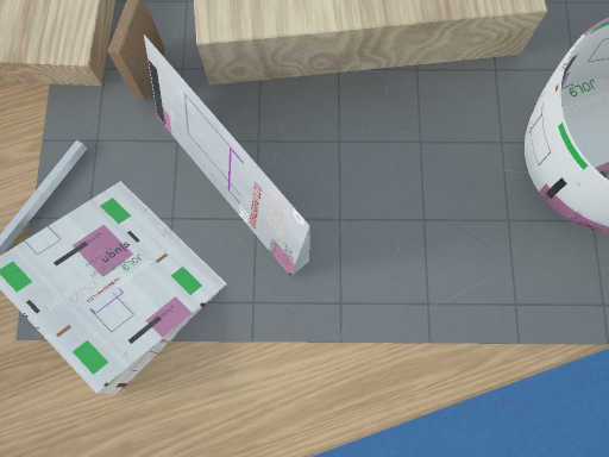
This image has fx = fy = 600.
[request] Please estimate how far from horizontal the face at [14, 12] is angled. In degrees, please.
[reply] about 0 degrees
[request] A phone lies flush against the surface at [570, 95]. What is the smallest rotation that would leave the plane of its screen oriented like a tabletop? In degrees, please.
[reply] about 0 degrees
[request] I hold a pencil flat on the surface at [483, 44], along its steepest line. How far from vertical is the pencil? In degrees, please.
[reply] about 0 degrees
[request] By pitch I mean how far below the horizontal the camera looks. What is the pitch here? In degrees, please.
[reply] about 75 degrees
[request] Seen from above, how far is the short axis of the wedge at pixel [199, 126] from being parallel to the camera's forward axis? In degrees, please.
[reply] about 50 degrees
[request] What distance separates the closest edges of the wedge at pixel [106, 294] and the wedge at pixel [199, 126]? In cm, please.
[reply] about 3.0 centimetres
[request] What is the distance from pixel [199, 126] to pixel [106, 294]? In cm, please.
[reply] about 9.9 centimetres
